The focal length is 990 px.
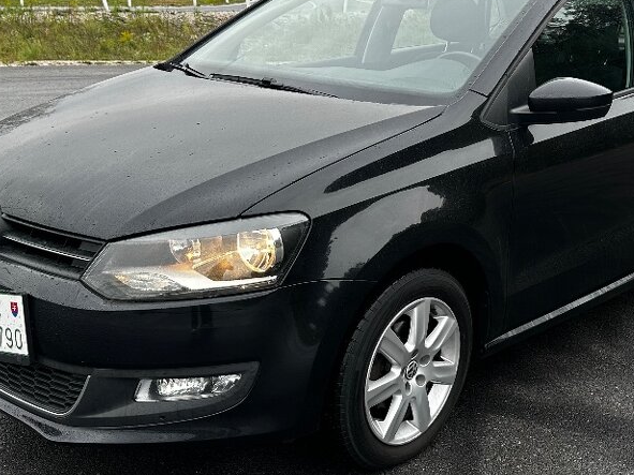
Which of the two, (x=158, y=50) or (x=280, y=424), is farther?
(x=158, y=50)

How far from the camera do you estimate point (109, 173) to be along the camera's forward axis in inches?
126

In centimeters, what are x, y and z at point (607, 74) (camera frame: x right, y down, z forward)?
(122, -69, 410)

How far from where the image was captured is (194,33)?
22.6m

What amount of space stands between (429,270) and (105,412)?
112 cm

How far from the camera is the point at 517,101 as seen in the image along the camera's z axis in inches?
142

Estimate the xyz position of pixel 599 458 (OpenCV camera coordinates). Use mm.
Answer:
(1007, 788, 3471)

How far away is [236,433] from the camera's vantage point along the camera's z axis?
297cm

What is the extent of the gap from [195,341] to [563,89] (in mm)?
1639

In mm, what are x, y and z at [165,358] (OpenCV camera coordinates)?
(-431, 347, 2861)

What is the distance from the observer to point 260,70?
13.7 feet

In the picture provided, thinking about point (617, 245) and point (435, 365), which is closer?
point (435, 365)

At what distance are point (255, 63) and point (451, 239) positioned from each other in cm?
143

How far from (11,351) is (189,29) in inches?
810

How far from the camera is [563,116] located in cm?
355

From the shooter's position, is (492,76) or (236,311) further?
(492,76)

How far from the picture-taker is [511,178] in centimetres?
353

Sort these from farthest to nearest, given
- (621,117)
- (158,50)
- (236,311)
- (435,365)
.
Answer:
1. (158,50)
2. (621,117)
3. (435,365)
4. (236,311)

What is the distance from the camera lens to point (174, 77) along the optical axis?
4.29m

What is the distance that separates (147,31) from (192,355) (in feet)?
65.0

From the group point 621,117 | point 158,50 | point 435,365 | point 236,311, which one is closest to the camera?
point 236,311

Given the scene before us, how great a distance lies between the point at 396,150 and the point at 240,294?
74 cm

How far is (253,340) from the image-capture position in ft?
9.44
